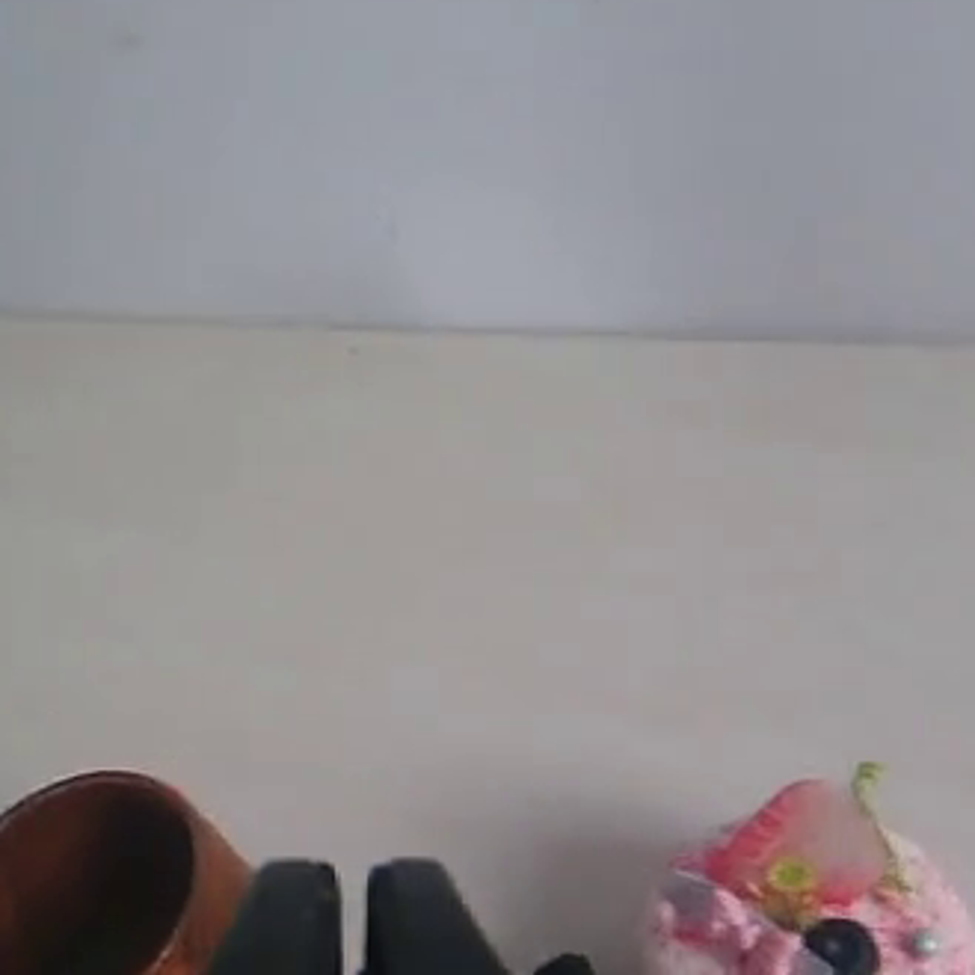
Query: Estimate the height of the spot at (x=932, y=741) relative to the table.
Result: approx. 0.0 inches
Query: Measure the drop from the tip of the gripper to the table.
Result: approx. 9.0 inches
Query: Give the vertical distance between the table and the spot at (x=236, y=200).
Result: approx. 2.6 inches
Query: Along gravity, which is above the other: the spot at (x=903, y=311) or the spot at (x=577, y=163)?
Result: the spot at (x=577, y=163)
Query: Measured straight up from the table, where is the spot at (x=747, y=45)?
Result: approx. 4.6 inches
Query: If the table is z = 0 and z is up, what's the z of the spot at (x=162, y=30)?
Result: approx. 5.4 inches
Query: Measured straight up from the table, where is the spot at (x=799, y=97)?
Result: approx. 3.9 inches
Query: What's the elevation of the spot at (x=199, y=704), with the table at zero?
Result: approx. 0.0 inches
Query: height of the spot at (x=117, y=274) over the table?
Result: approx. 1.1 inches
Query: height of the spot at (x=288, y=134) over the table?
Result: approx. 3.7 inches
